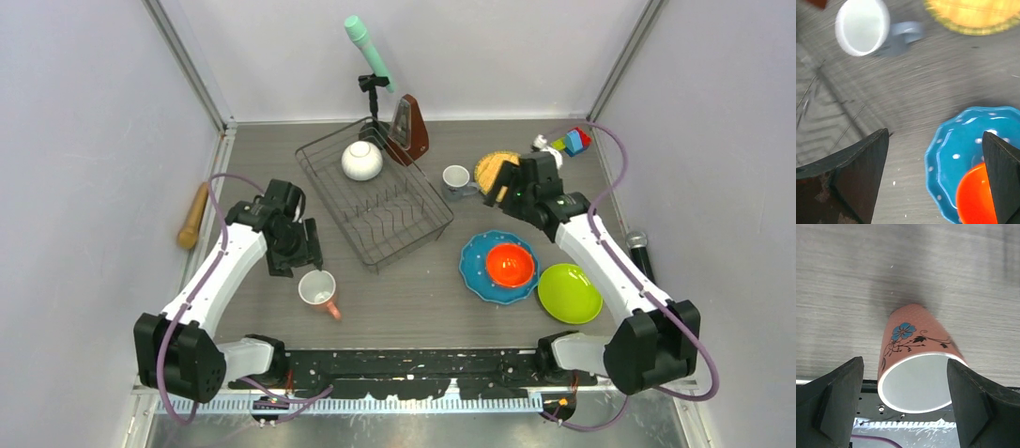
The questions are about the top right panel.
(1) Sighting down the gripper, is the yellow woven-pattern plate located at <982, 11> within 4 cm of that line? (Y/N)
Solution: N
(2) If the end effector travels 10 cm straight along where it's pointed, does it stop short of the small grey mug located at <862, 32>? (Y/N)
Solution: Y
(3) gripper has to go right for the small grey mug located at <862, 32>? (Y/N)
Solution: N
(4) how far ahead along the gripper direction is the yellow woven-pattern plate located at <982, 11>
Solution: ~18.6 cm
